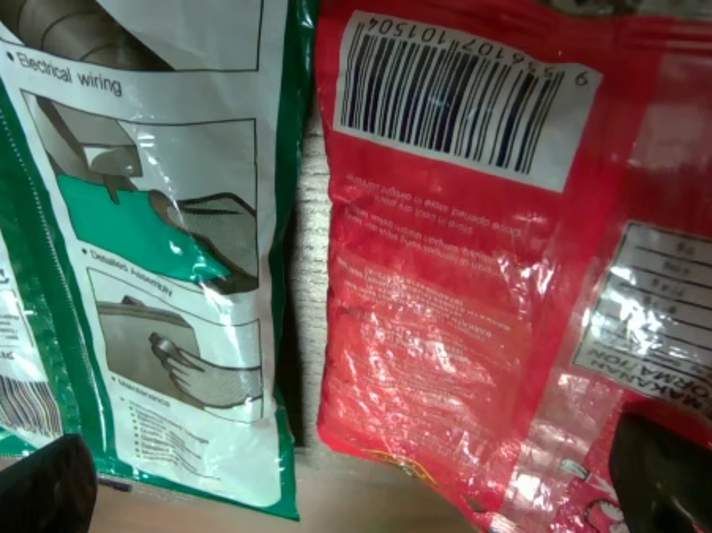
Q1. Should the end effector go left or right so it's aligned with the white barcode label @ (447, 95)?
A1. right

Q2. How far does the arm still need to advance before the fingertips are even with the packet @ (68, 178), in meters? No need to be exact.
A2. 0.03

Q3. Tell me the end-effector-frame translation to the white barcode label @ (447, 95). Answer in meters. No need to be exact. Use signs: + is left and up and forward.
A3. -0.02, 0.06, 0.02

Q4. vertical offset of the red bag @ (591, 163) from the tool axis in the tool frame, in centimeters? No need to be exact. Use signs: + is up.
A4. 6

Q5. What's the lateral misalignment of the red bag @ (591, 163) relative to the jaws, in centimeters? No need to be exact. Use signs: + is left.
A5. -4

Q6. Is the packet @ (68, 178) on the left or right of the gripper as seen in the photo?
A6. left

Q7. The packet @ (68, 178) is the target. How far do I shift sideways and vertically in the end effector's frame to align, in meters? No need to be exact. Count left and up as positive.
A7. 0.06, 0.05

